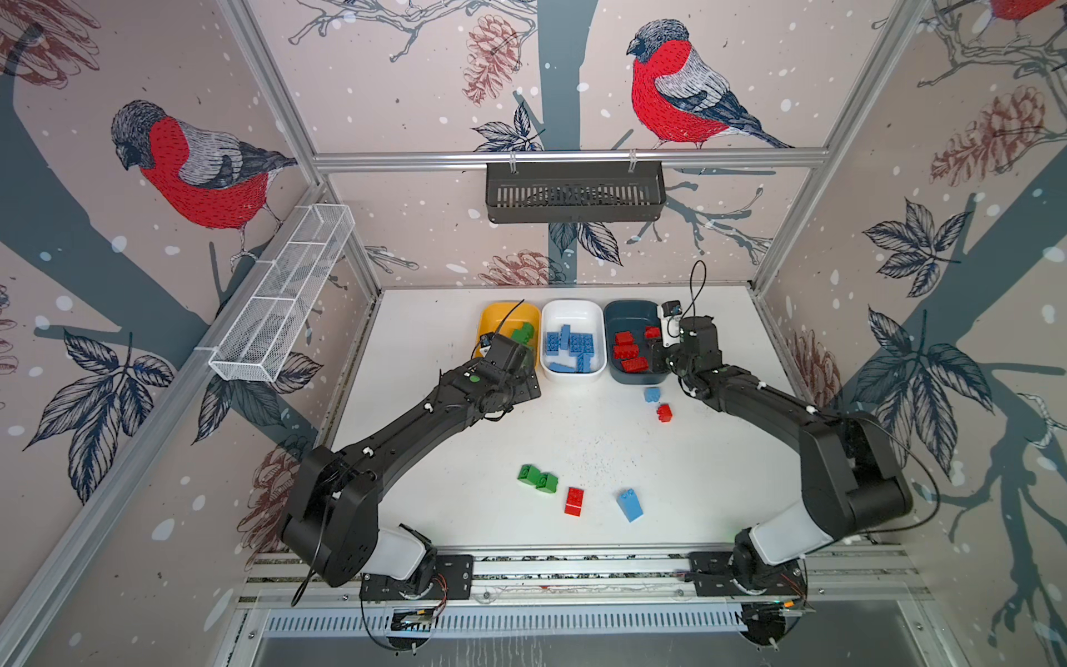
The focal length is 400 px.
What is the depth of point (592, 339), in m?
1.08
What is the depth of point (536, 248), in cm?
118.4
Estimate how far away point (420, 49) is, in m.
0.80
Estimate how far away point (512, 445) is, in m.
0.90
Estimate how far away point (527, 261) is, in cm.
121.5
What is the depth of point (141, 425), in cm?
55.9
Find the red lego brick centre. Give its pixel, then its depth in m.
(636, 365), 1.028 m
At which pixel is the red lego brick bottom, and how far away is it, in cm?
(573, 505), 82.3 cm
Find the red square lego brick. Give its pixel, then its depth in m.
(622, 338), 1.076 m
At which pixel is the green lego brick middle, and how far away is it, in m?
(528, 474), 0.850 m
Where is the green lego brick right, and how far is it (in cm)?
(547, 482), 83.7 cm
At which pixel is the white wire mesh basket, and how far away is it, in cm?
(250, 349), 70.8 cm
